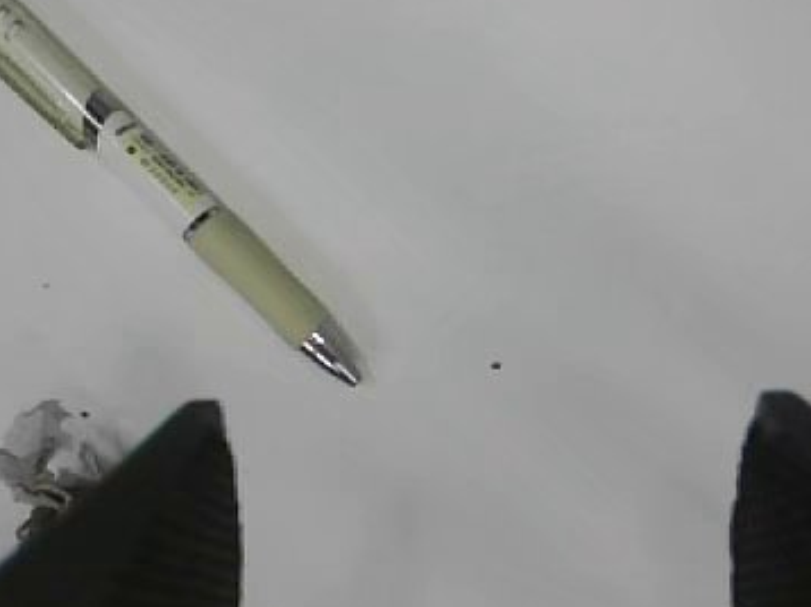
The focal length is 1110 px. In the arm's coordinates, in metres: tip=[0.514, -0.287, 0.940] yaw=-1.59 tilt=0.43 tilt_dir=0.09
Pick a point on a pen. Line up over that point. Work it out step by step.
Pen: pixel (14, 44)
Spot straight below the gripper: (497, 299)
Error right in the image ≈ -0.117 m
Error up in the image ≈ 0.063 m
Image right, in the arm's axes = (cos(yaw), sin(yaw)) = (cos(-1.59), sin(-1.59)) = (-0.019, -1.000)
Image up, in the arm's axes = (-sin(yaw), cos(yaw)) = (1.000, -0.019)
Move = error right * image right + error up * image up = -0.117 * (-0.019, -1.000) + 0.063 * (1.000, -0.019) = (0.065, 0.116) m
New position = tip + move = (0.514, -0.287) + (0.065, 0.116) = (0.579, -0.171) m
Distance to move = sqrt(0.065^2 + 0.116^2) = 0.133 m
Lined up to begin with (within 0.02 m)? 0.133 >= 0.02, so no
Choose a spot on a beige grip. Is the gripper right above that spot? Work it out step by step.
Beige grip: pixel (225, 243)
Spot straight below the gripper: (497, 299)
Error right in the image ≈ -0.065 m
Error up in the image ≈ 0.014 m
Image right, in the arm's axes = (cos(yaw), sin(yaw)) = (cos(-1.59), sin(-1.59)) = (-0.019, -1.000)
Image up, in the arm's axes = (-sin(yaw), cos(yaw)) = (1.000, -0.019)
Move = error right * image right + error up * image up = -0.065 * (-0.019, -1.000) + 0.014 * (1.000, -0.019) = (0.015, 0.065) m
New position = tip + move = (0.514, -0.287) + (0.015, 0.065) = (0.529, -0.222) m
Distance to move = sqrt(0.015^2 + 0.065^2) = 0.067 m
Lined up (within 0.02 m)? 0.067 >= 0.02, so no
